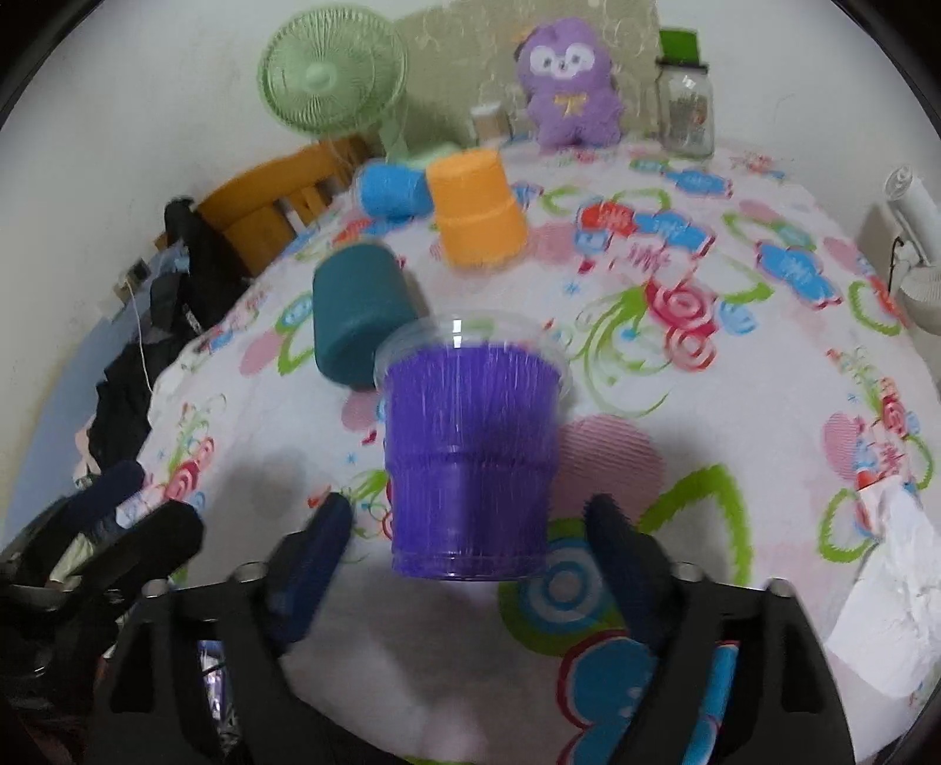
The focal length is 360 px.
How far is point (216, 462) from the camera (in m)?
0.224
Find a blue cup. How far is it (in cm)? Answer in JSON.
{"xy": [360, 290], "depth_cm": 19.2}
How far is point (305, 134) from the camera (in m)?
0.380
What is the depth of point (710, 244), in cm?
21.4
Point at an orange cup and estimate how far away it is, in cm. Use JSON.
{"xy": [478, 216], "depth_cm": 22.0}
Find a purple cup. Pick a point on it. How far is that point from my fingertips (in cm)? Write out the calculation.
Where the fingertips would meet: at (471, 501), depth ~ 12.9 cm
Purple cup: at (471, 389), depth ~ 10.6 cm
Ahead = object depth - fingertip depth = 10.6 - 12.9 = -2.3 cm
Right of the fingertips ~ 0.0 cm
Down from the fingertips ~ -4.0 cm
Total distance = sqrt(ahead**2 + right**2 + down**2) = sqrt((-2.3)**2 + 0.0**2 + (-4.0)**2) = 4.6 cm
